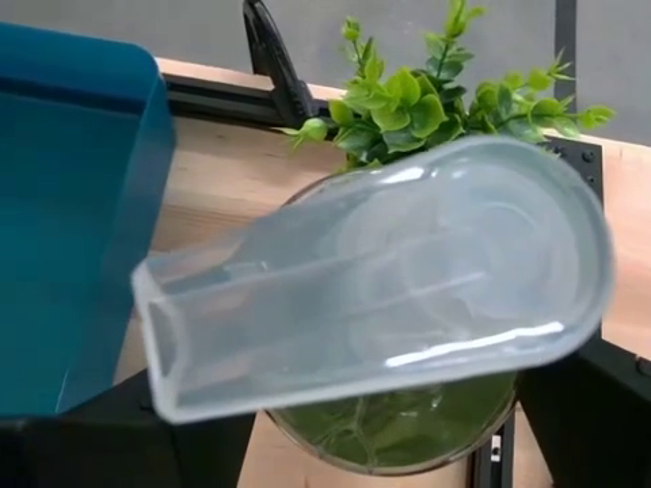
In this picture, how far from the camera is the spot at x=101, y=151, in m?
0.30 m
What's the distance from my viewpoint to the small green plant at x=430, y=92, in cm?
15 cm
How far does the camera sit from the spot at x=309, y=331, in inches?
3 in
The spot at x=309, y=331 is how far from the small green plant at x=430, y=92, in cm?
11 cm
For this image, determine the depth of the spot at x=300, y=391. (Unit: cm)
6 cm
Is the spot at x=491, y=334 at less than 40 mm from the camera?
No
